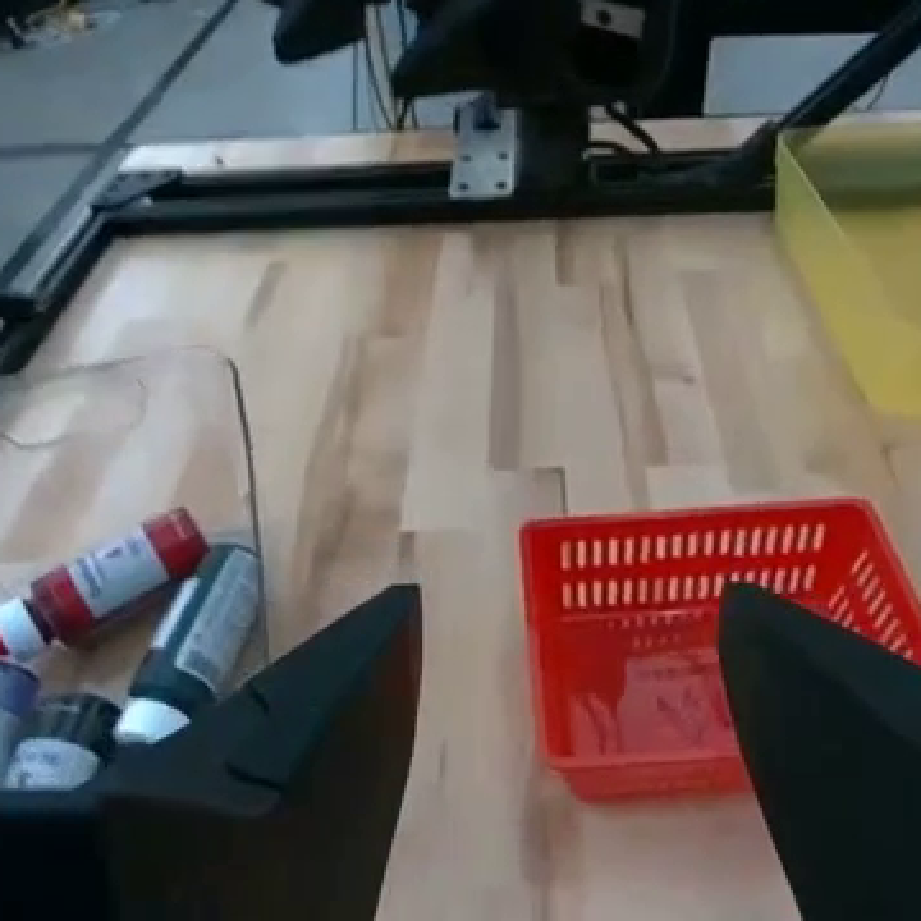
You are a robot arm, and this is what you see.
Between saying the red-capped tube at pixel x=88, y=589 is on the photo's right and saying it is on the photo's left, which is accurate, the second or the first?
The second.
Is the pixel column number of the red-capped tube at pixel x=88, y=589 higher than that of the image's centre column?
No.
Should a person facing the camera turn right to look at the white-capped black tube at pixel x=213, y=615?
Yes.
